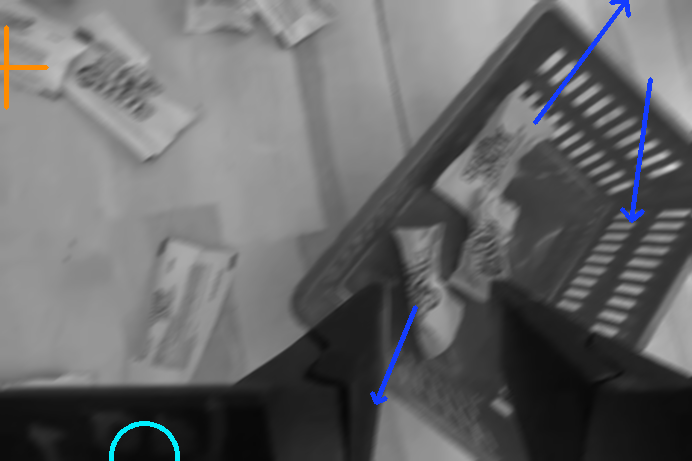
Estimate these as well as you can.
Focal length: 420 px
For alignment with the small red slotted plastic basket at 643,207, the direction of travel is right.
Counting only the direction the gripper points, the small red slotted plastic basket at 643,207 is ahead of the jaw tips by 98 millimeters.
